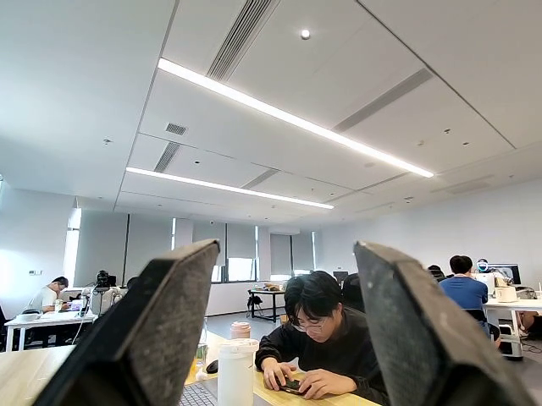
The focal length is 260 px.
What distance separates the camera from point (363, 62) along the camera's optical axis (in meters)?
1.729

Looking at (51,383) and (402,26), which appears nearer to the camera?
(51,383)

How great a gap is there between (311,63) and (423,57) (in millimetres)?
734

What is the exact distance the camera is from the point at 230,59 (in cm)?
172.1

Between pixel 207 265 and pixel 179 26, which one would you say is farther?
pixel 179 26

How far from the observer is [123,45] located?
1634mm

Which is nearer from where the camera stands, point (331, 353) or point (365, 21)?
point (331, 353)

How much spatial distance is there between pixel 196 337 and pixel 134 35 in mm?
2088

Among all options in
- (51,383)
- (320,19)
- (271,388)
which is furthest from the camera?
(320,19)

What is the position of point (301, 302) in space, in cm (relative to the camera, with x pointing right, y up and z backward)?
(8.3, -27.9, -89.0)

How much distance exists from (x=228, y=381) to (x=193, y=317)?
62.4cm

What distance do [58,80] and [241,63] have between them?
55.41 inches

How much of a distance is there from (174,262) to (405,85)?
2.350 m

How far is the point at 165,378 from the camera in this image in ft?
0.215

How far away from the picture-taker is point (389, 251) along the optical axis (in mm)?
79

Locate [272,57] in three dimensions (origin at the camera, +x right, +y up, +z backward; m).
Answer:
(-0.039, 1.095, -1.701)

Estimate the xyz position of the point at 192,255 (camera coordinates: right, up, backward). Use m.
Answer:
(-0.026, -0.010, -0.079)

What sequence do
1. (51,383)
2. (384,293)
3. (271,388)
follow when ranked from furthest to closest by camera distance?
(271,388)
(384,293)
(51,383)

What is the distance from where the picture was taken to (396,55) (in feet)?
5.503

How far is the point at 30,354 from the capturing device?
111.2 cm

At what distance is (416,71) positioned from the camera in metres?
1.797

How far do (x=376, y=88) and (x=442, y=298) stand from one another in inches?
89.01

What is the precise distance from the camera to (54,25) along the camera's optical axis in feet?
4.930
